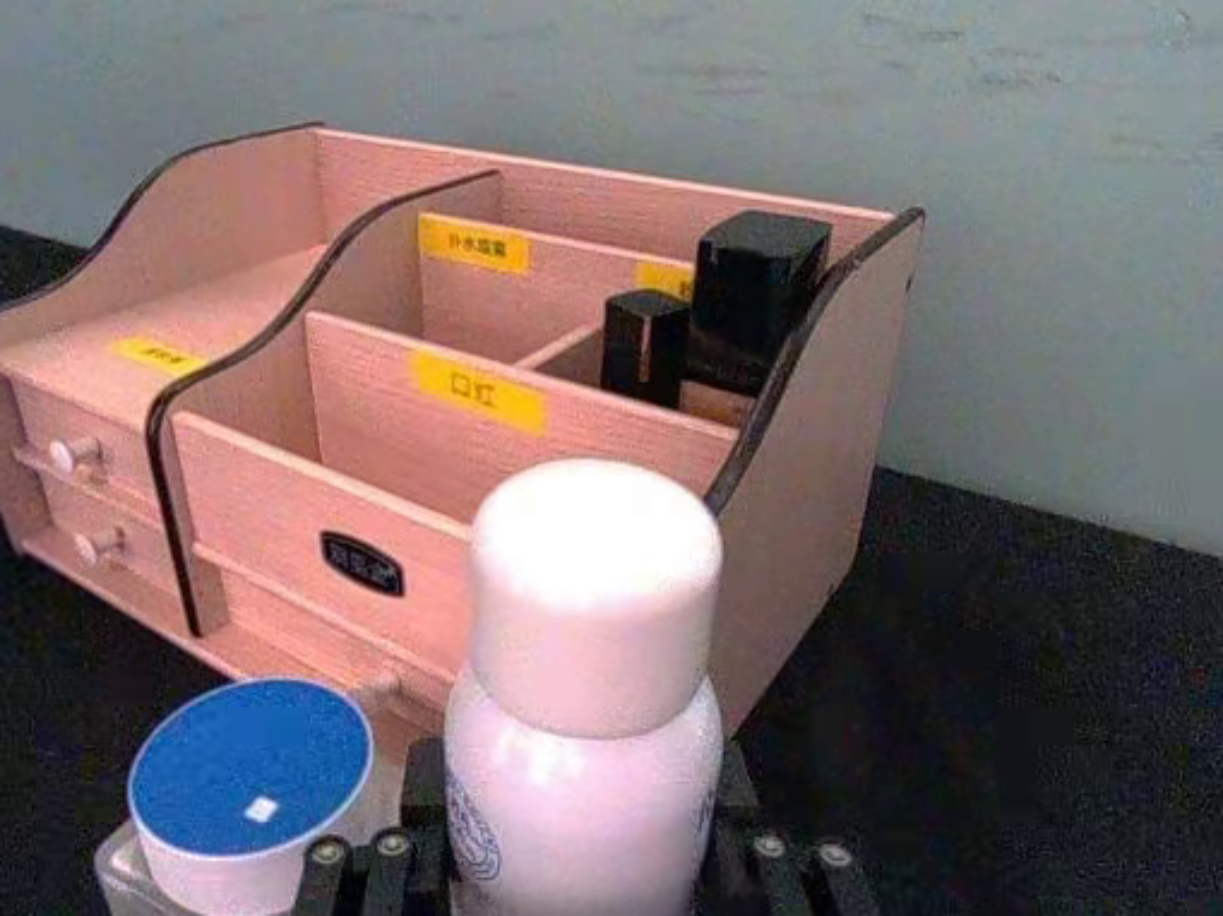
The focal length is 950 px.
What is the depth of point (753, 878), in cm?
13.5
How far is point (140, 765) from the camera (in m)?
0.21
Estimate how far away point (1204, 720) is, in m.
0.29
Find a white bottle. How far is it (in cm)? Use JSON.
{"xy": [580, 722], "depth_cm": 11.9}
